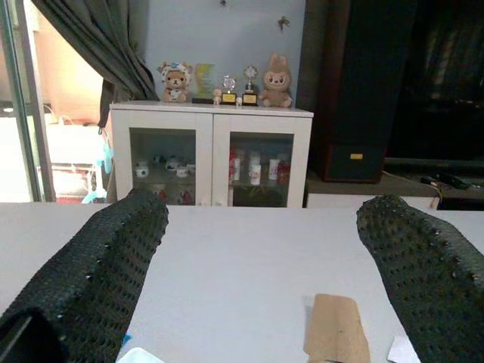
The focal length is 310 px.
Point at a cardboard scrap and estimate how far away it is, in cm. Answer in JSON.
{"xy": [333, 329], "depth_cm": 32.9}
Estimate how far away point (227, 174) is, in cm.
110.2
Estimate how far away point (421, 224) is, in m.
0.077
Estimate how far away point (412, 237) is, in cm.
7.9
